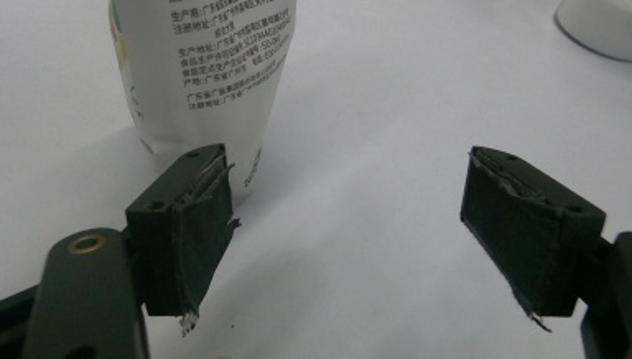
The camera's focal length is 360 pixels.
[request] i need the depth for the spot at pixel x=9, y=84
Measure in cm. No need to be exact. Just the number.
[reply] 17
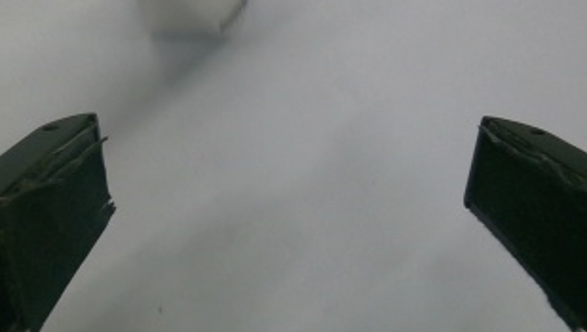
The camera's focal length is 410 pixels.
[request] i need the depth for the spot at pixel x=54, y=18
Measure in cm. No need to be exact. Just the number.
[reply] 17
